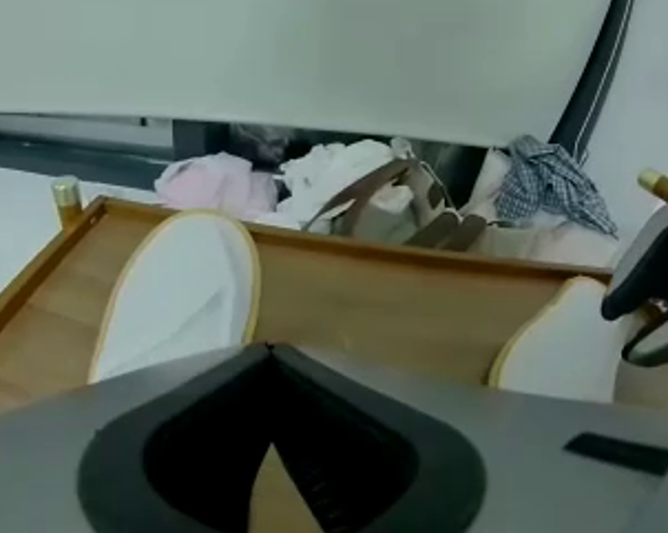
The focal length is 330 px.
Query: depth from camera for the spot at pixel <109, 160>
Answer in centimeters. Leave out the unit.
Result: 76.1
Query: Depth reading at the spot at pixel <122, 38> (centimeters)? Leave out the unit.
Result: 44.3
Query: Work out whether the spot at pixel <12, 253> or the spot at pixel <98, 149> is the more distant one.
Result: spot at pixel <98, 149>
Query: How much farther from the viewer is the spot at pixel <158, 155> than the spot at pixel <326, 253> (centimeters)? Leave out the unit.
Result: 50.3
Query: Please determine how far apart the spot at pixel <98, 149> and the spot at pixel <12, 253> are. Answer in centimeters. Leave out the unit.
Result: 39.0
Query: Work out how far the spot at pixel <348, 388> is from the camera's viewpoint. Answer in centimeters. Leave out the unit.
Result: 9.0
